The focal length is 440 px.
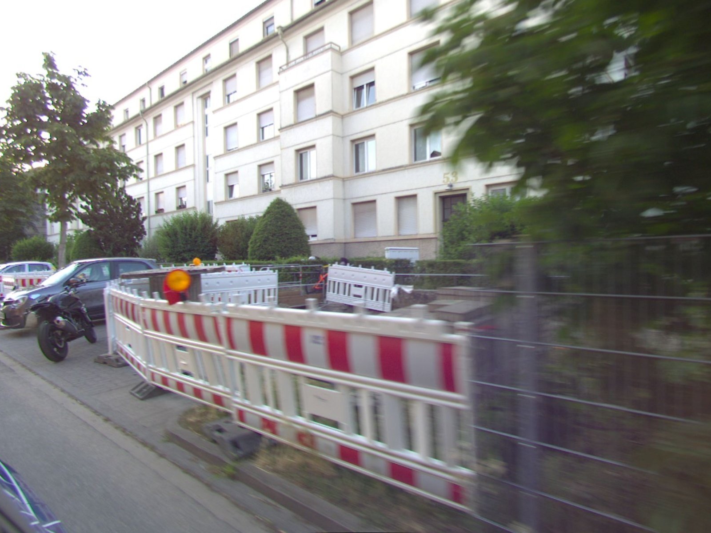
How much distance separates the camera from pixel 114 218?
33.5 metres

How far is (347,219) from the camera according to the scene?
2169cm

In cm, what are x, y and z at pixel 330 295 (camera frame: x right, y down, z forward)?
(-67, 75, 1202)

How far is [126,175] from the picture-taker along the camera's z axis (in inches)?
483

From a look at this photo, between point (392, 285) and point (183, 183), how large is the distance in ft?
88.5

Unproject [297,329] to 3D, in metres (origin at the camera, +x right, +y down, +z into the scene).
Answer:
(-1.12, 1.19, 8.68)

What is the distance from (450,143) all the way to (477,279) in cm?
832

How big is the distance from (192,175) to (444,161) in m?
33.4

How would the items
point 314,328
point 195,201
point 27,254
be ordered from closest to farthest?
point 314,328
point 195,201
point 27,254

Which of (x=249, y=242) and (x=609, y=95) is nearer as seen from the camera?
(x=609, y=95)

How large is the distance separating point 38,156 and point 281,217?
815 centimetres

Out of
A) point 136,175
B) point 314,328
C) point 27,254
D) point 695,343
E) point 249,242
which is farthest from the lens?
point 27,254

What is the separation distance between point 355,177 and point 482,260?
39.8ft

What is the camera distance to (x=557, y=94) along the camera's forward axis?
1.63m

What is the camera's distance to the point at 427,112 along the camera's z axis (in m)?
1.61

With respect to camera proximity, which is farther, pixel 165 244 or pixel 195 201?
pixel 195 201

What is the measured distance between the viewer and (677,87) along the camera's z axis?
4.47 feet

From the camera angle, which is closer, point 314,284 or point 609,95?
point 609,95

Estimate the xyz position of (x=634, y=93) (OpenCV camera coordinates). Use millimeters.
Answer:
(1000, -603, 1560)

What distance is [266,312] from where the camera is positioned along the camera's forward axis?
9.34m

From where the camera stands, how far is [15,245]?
49816 millimetres

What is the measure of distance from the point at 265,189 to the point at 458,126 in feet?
82.5

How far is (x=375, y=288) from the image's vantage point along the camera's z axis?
11.1 m
